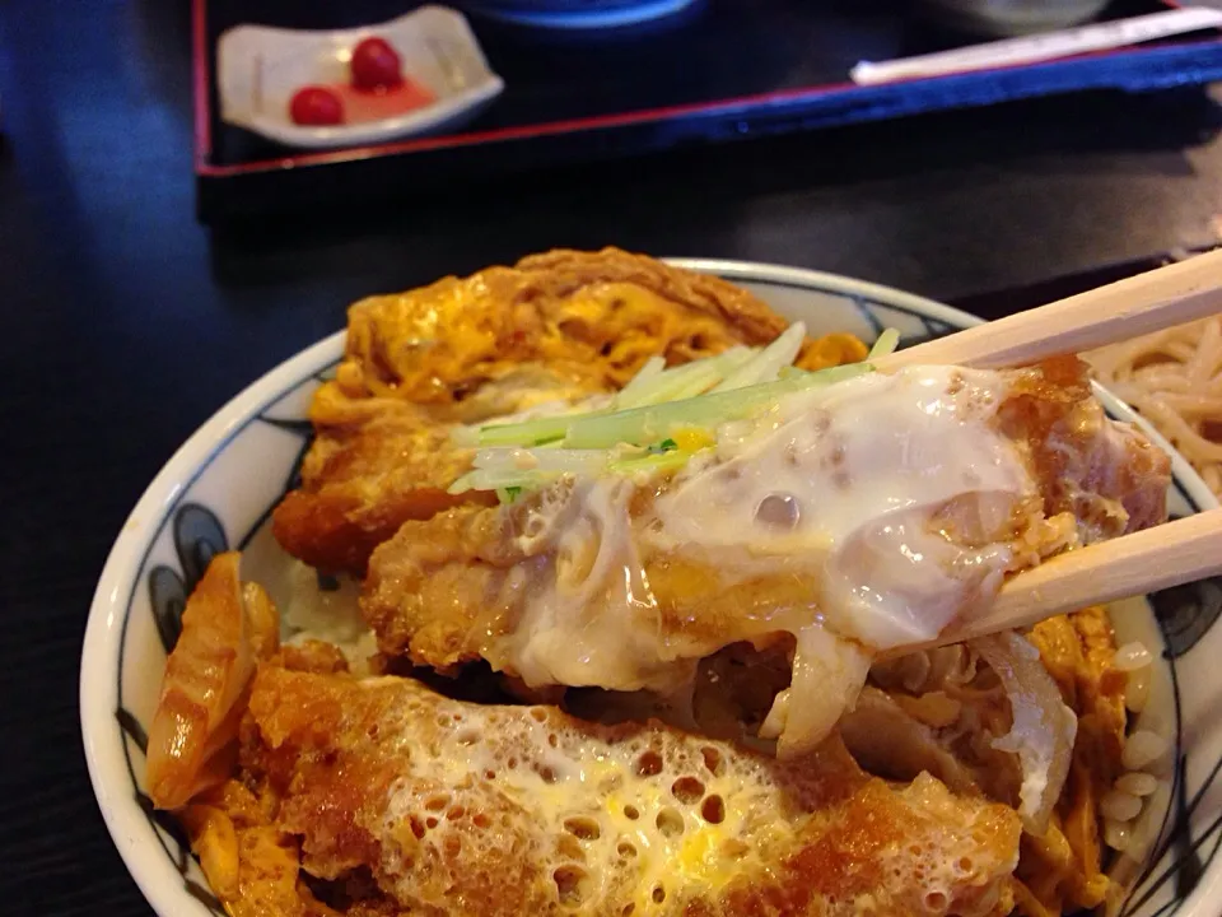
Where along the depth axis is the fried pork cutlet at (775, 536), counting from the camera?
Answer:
17 cm.
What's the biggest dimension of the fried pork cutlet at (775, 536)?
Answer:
9 cm.
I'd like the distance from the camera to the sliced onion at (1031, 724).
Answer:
19 cm.
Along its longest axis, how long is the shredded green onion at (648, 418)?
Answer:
6 cm.
